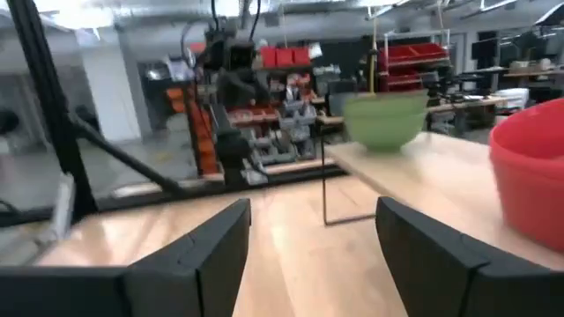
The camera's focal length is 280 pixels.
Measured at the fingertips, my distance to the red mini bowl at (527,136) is 22 centimeters.
